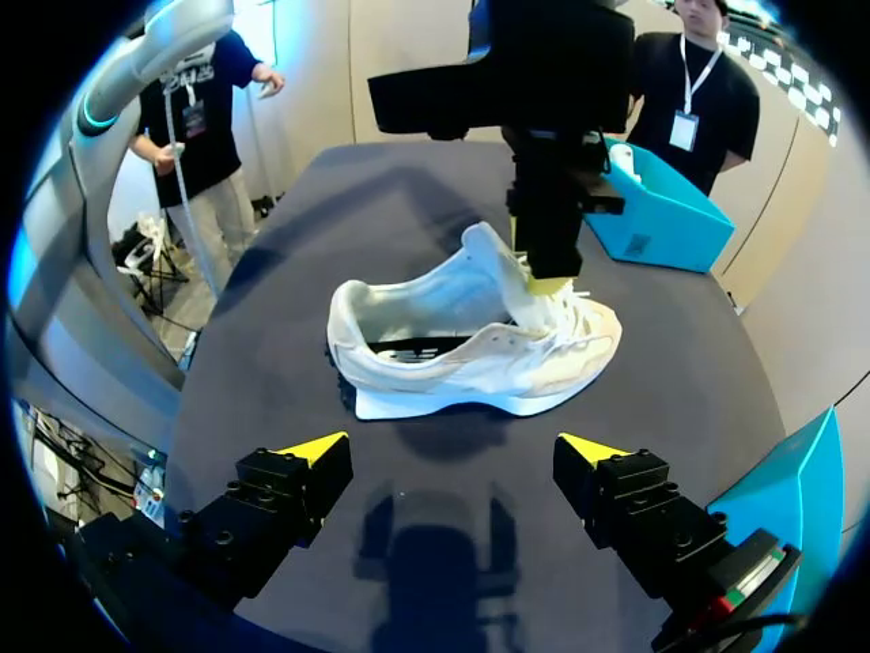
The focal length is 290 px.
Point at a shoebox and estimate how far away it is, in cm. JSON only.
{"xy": [672, 227], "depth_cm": 35.8}
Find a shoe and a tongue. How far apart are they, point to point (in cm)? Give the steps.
Shoe: at (548, 354), depth ~ 22.3 cm
Tongue: at (491, 255), depth ~ 20.9 cm
Gap in the image plane ~ 9.0 cm
Depth gap = 22.3 - 20.9 = 1.4 cm
Straight-line distance = sqrt(gap in the image plane**2 + depth gap**2) = sqrt(9.0**2 + 1.4**2) = 9.1 cm
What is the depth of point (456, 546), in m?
0.192
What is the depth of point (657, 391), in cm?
28.3
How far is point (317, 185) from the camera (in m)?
0.535
